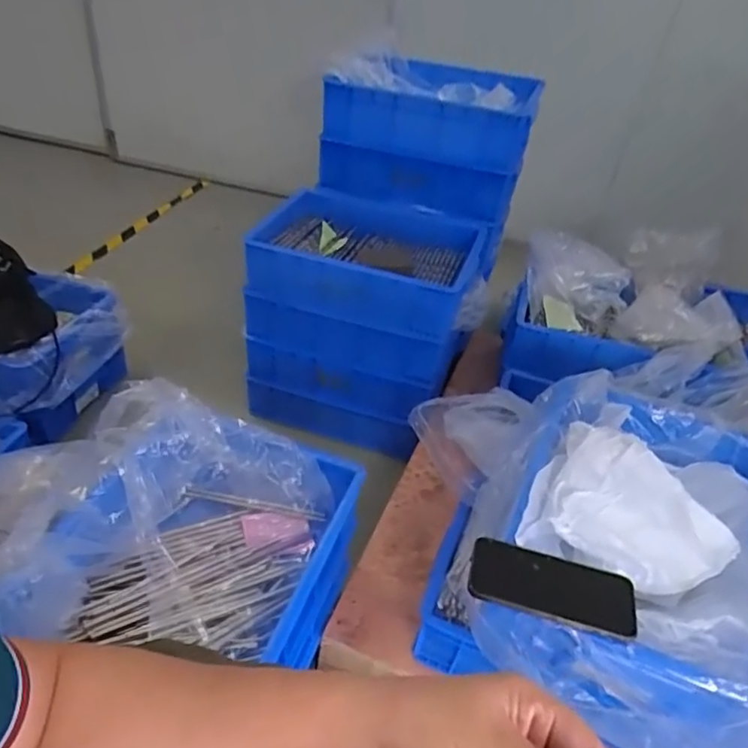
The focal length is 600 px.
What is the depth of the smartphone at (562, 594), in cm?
59.9
